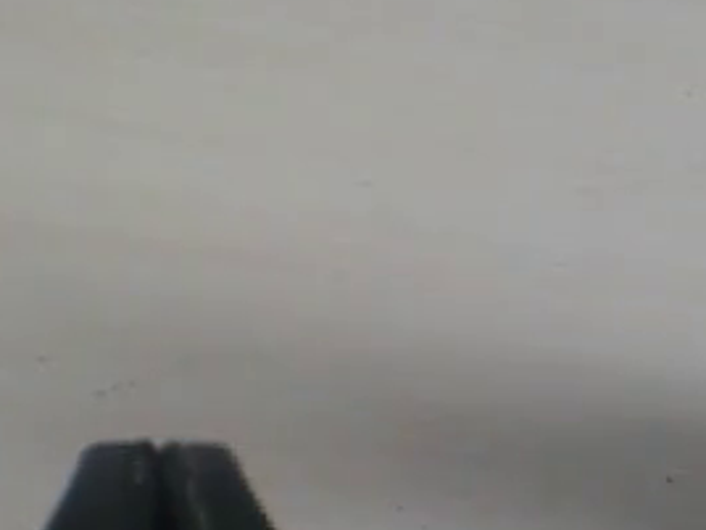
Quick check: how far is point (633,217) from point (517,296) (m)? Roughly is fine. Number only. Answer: 0.08
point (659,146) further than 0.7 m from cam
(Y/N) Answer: N
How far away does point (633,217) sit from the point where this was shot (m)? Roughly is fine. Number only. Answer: 0.49
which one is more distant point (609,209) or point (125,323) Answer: point (609,209)
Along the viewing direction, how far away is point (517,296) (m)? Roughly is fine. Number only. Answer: 0.44
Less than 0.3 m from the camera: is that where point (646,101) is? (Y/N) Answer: N
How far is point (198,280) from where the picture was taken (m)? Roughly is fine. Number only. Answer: 0.41
